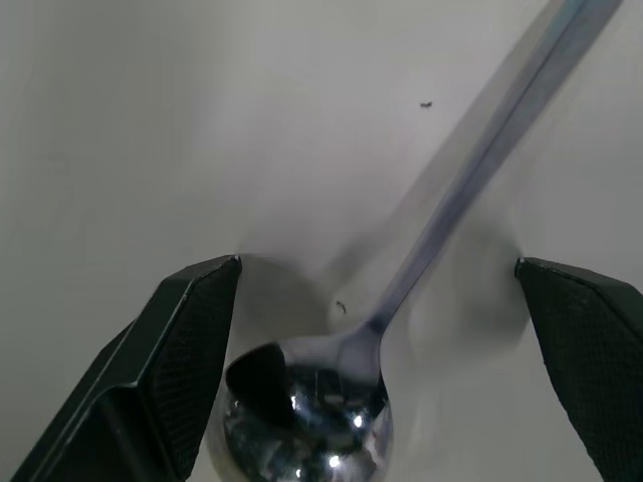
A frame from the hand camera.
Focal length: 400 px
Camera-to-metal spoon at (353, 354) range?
9.2 cm.

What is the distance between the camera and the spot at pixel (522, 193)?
9.6 cm.

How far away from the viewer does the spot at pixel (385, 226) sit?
9.9 cm.

